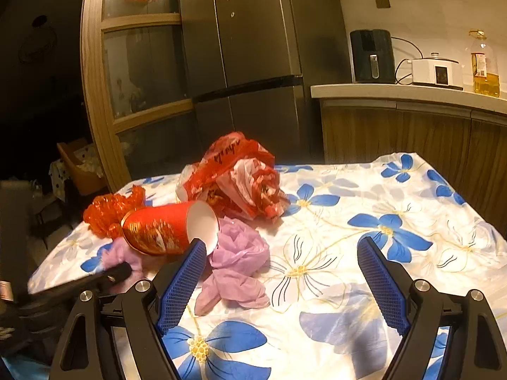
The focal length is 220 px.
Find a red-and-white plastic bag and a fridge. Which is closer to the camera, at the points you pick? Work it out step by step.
Red-and-white plastic bag: pixel (236, 178), depth ≈ 24.3 cm
Fridge: pixel (263, 25), depth ≈ 68.5 cm
Compare the depths: 24.3 < 68.5
Answer: red-and-white plastic bag
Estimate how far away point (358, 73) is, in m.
0.961
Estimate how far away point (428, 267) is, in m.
0.164
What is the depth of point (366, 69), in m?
0.904
